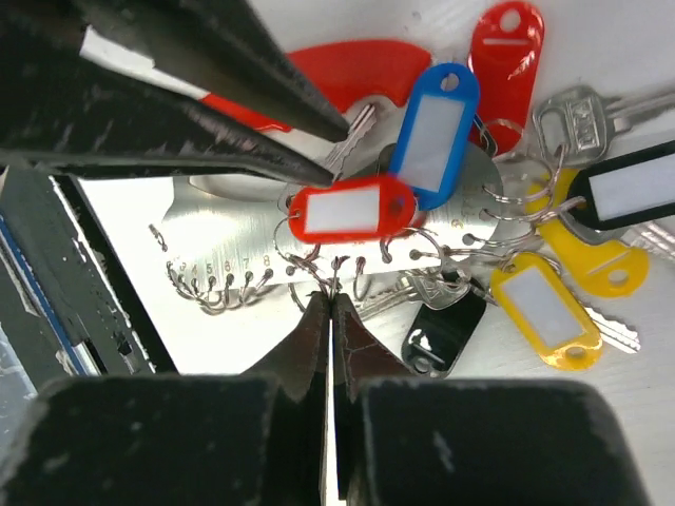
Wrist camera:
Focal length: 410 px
<question>Who's farther from the camera here, the stamped key at (582,118) or the red tag at (350,71)?
(A) the red tag
(B) the stamped key</question>
<answer>A</answer>
<question>From where the camera stands, is the black tag at (439,334) or the red-tagged key at (369,208) closer?
(A) the red-tagged key
(B) the black tag</question>
<answer>A</answer>
<question>What's the grasp width for the red-tagged key at (369,208)?
(A) 20mm
(B) 42mm</question>
<answer>A</answer>
<question>Could you tell me how long the red-tagged key at (369,208) is in the real world?
(A) 87mm
(B) 23mm
(C) 169mm
(D) 44mm</question>
<answer>D</answer>
